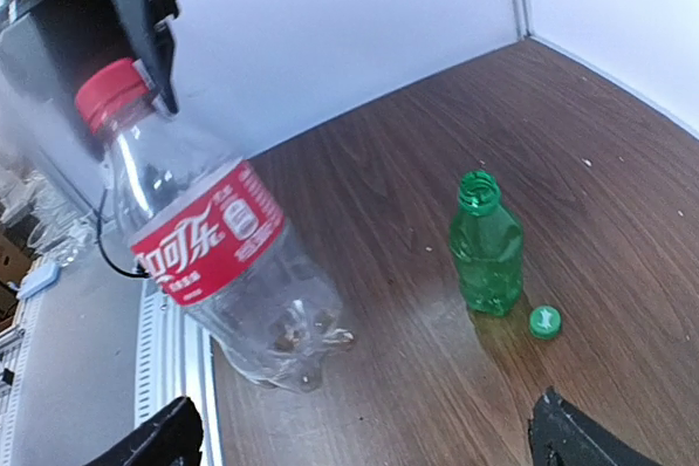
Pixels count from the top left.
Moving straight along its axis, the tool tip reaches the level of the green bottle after 19.2 centimetres.
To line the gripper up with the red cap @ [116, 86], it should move 9.0 centimetres left and 8.1 centimetres up.
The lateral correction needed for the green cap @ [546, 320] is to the right.
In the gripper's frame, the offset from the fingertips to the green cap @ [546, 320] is 16.8 centimetres right, 13.4 centimetres down and 19.9 centimetres forward.
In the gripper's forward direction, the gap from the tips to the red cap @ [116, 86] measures 6.6 centimetres.
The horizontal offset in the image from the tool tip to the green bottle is 9.1 centimetres right.
